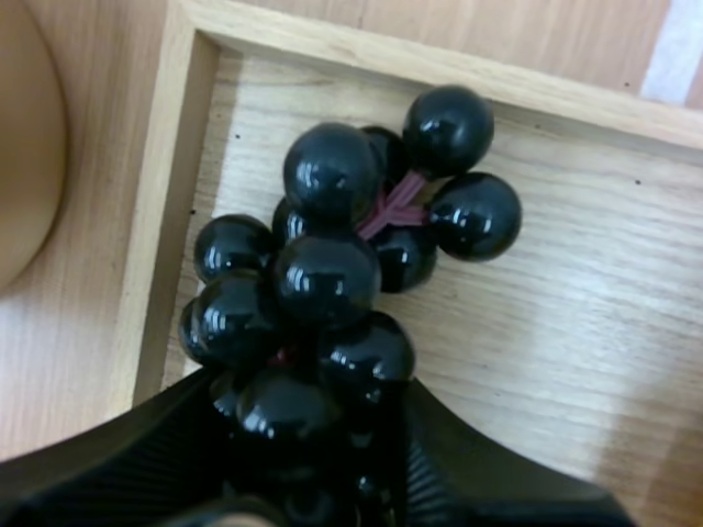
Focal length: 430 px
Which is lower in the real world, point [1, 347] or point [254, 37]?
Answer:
Point [1, 347] is lower.
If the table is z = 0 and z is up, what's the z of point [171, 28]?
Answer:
It's 1 inch up.
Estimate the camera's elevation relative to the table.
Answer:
It's 5 inches up.
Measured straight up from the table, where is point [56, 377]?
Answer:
Its height is 0 inches.
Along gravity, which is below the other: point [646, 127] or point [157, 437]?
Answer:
It's point [646, 127].
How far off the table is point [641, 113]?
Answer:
Its height is 1 inch.
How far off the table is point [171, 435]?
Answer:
It's 2 inches up.
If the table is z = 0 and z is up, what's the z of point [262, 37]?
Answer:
Its height is 1 inch.
